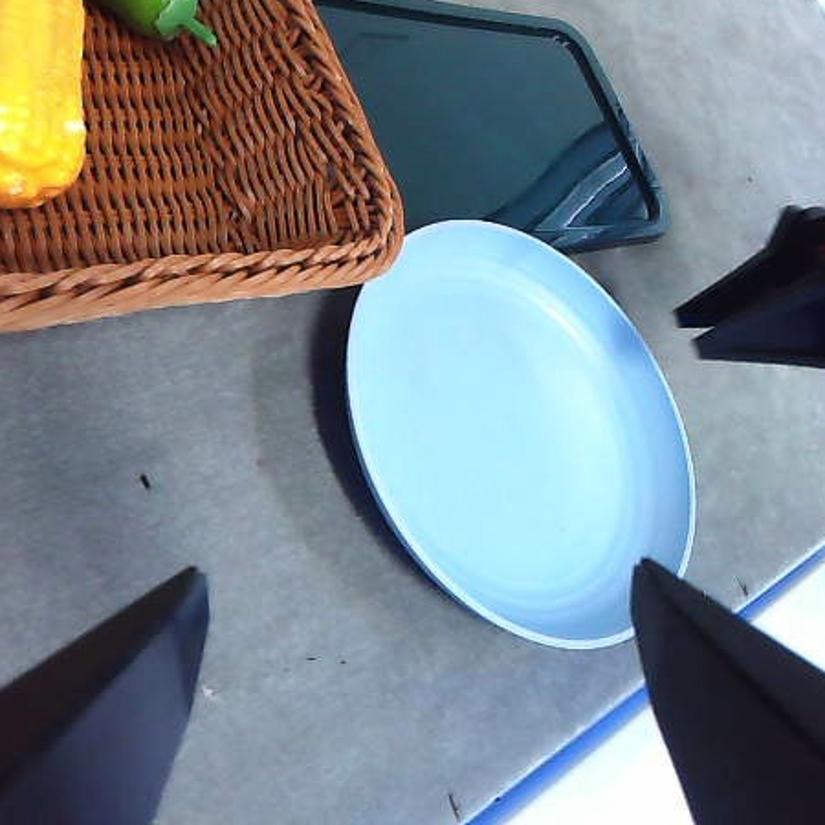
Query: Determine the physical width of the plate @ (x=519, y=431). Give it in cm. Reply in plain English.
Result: The physical width of the plate @ (x=519, y=431) comes out to 20 centimeters.
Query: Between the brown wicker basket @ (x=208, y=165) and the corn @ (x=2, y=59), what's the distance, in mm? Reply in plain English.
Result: The straight-line distance between the brown wicker basket @ (x=208, y=165) and the corn @ (x=2, y=59) is 100 millimeters.
